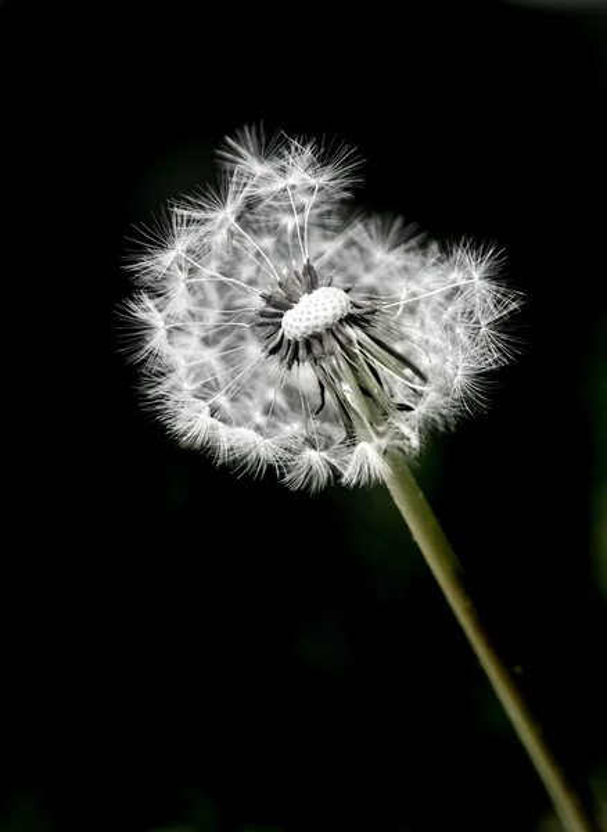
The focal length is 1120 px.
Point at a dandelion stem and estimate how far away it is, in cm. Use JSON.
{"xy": [481, 642], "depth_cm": 13.2}
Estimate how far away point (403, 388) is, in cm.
14.2
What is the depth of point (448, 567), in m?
0.130
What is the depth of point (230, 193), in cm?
15.4
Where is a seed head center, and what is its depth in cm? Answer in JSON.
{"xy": [316, 312], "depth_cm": 12.7}
